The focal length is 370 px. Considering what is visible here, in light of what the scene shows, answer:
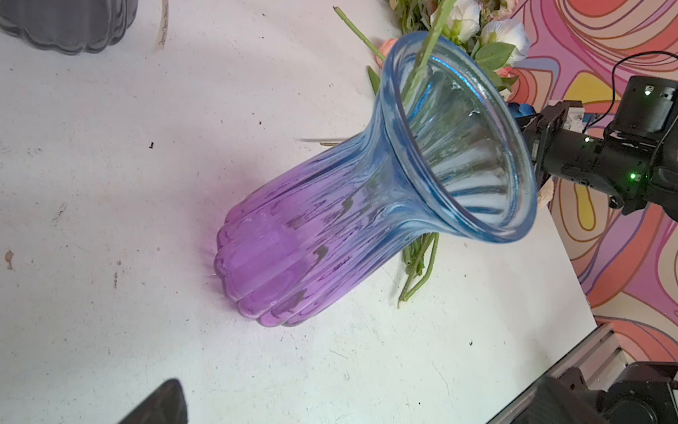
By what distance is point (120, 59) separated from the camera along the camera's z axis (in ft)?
1.027

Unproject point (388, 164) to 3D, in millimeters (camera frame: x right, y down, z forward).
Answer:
(21, -18, 148)

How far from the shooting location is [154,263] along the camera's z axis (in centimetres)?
27.8

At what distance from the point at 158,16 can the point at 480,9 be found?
1.602 ft

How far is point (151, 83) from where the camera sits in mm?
322

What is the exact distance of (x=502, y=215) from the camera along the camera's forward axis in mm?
171

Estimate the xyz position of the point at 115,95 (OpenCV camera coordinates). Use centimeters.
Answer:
(-17.9, -8.8, 30.1)

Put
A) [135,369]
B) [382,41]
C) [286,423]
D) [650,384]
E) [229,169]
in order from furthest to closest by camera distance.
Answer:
[382,41], [650,384], [229,169], [286,423], [135,369]

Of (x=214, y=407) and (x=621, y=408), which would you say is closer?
(x=214, y=407)

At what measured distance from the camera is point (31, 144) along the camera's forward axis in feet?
0.850

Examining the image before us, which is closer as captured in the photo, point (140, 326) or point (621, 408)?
point (140, 326)

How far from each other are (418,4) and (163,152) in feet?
1.557

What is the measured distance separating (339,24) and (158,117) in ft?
1.003

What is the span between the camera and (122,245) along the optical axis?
270 mm

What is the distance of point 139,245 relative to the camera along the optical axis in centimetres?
27.6

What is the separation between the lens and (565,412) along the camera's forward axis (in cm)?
7.6

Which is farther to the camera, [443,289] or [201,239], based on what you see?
[443,289]

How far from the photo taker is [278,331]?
313 mm

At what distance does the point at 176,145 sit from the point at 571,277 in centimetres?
67.9

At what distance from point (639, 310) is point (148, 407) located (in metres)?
0.824

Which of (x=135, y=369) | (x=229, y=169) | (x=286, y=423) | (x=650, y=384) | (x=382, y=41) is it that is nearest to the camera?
(x=135, y=369)

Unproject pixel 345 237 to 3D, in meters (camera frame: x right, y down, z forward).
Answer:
(0.004, 0.012, 0.204)

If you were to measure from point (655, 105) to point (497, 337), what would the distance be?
30.7 cm
